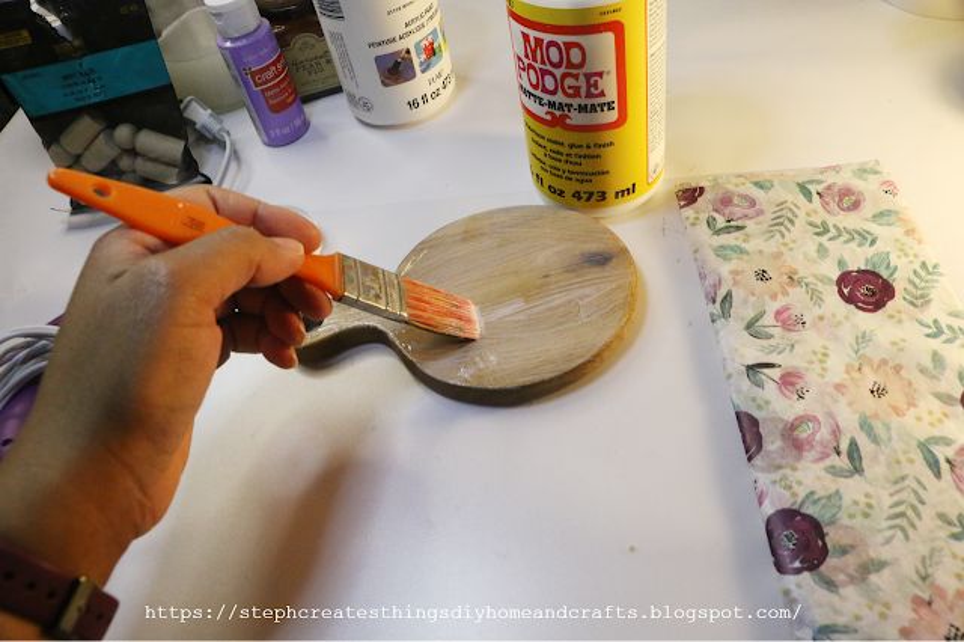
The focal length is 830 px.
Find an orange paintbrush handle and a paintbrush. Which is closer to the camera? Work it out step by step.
Orange paintbrush handle: at (173, 219), depth ≈ 31.8 cm
Paintbrush: at (315, 267), depth ≈ 35.2 cm
Comparison: 31.8 < 35.2
Closer: orange paintbrush handle
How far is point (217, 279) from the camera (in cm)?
31.2
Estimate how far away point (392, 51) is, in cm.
48.4
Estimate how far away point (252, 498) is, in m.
0.370
